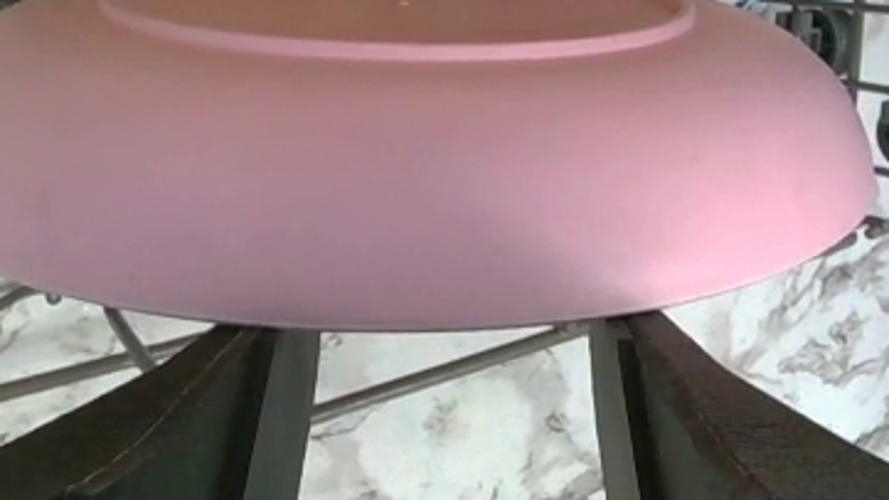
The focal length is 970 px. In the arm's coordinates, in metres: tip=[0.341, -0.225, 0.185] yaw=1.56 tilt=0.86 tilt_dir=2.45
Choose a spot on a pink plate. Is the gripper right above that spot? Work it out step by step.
Pink plate: at (316, 141)
Where the gripper would land: (135, 141)
Offset right in the picture ≈ -0.020 m (measured in the arm's xy plane; from this camera angle, the point appears right of the landing spot)
Offset up in the picture ≈ 0.029 m
Picture right, in the arm's axes = (cos(yaw), sin(yaw)) = (cos(1.56), sin(1.56)) = (0.011, 1.000)
Picture up, in the arm's axes = (-sin(yaw), cos(yaw)) = (-1.000, 0.011)
Move = offset right * picture right + offset up * picture up = -0.020 * (0.011, 1.000) + 0.029 * (-1.000, 0.011) = (-0.029, -0.020) m
New position = tip + move = (0.341, -0.225) + (-0.029, -0.020) = (0.312, -0.245) m
Length of the move = sqrt((-0.029)^2 + (-0.020)^2) = 0.035 m
Lined up (within 0.02 m)? 0.035 >= 0.02, so no
